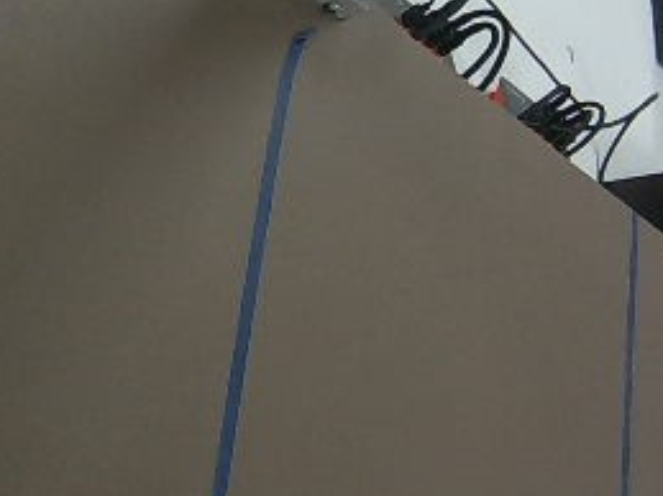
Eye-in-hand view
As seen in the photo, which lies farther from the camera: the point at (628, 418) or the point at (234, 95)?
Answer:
point at (628, 418)
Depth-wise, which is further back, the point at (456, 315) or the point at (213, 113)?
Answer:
point at (456, 315)
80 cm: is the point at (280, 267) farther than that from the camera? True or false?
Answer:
false
